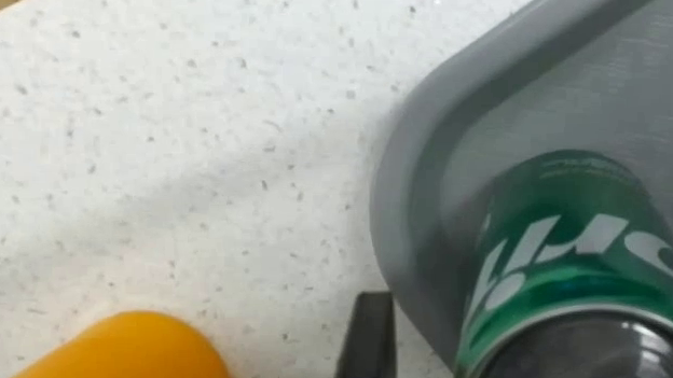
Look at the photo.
<question>distance camera the green can at [582, 255]
a) 15 cm
b) 6 cm
c) 10 cm</question>
<answer>a</answer>
<question>Please report how much more distance separates the camera from point [468, 177] than from point [547, 31].
a) 6 cm
b) 3 cm
c) 5 cm</question>
<answer>b</answer>
<question>How far apart are point [408, 323] and the green can at [582, 255] in real space, point to point?
a) 4 cm
b) 12 cm
c) 3 cm
d) 7 cm</question>
<answer>b</answer>
<question>Please estimate how far point [481, 195] lies from point [223, 47].
a) 5 cm
b) 9 cm</question>
<answer>b</answer>
<question>Which one is more in the foreground, point [435, 74] or point [408, 323]?
a) point [435, 74]
b) point [408, 323]</question>
<answer>a</answer>
<question>Point [121, 249] is how far from the camera?
a) 28 cm
b) 46 cm</question>
<answer>a</answer>
<question>camera to point [481, 195] distance pls
a) 24 cm
b) 13 cm</question>
<answer>a</answer>
